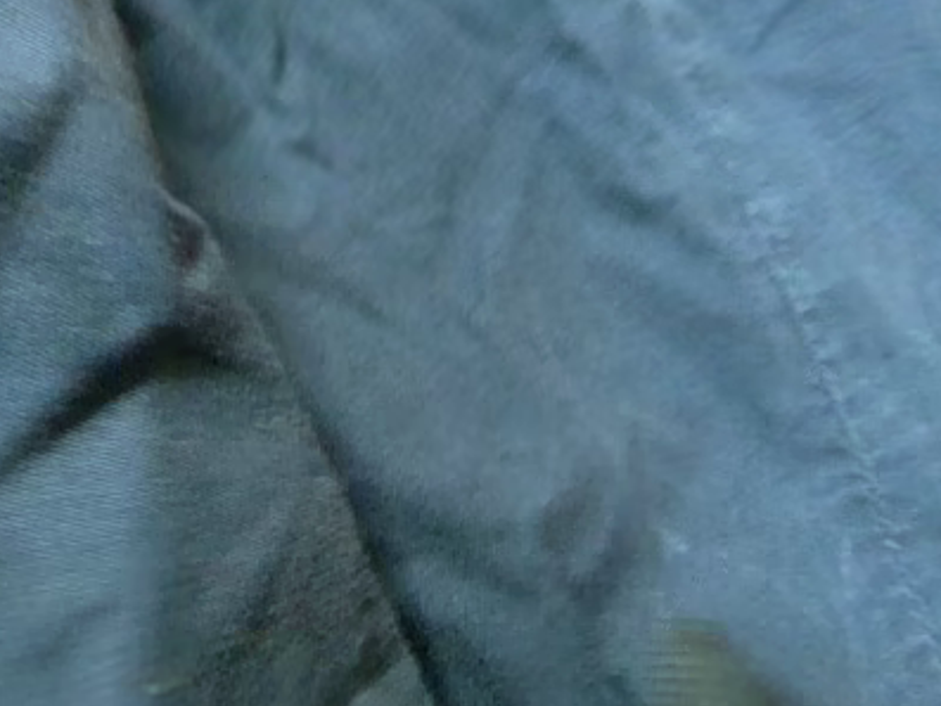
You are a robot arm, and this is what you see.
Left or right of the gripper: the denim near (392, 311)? left
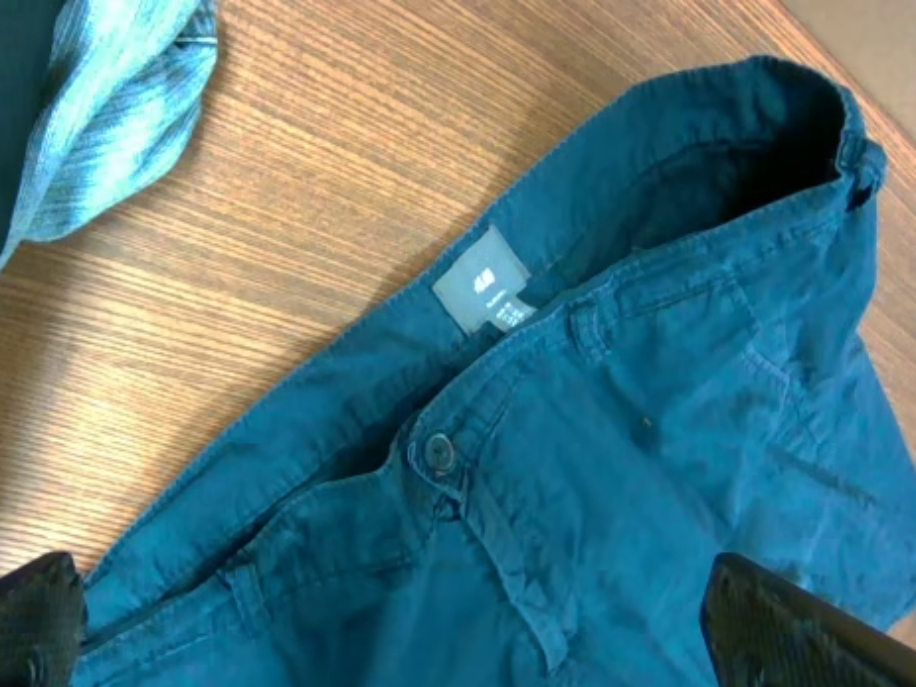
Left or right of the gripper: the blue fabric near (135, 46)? left
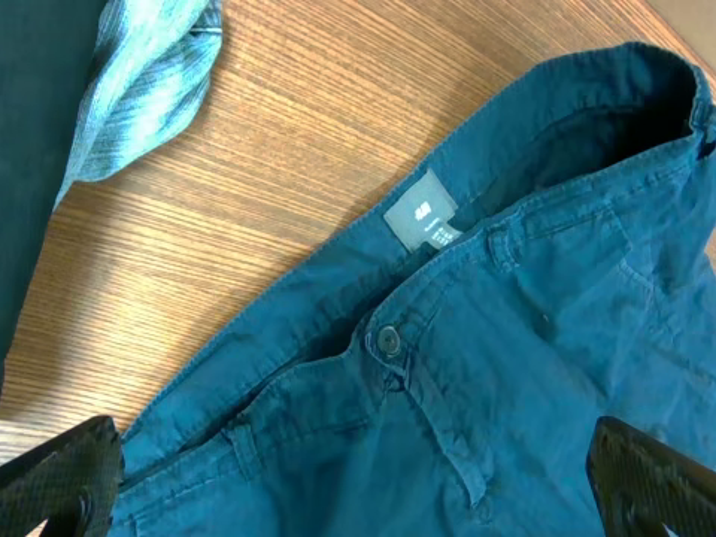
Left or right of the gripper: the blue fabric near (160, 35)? left
